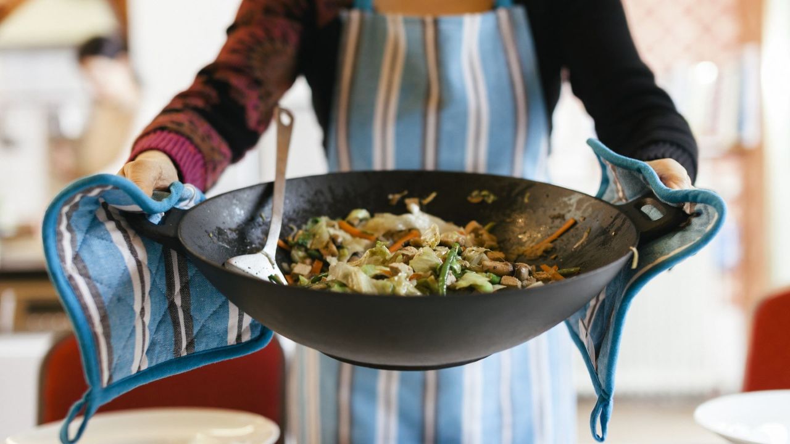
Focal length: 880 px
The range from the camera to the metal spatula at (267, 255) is 30.5 inches.
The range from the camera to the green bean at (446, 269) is 27.0 inches.
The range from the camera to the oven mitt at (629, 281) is 27.0 inches.
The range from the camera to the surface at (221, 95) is 37.7 inches.
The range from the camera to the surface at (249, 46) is 40.0 inches.
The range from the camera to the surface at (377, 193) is 35.3 inches.
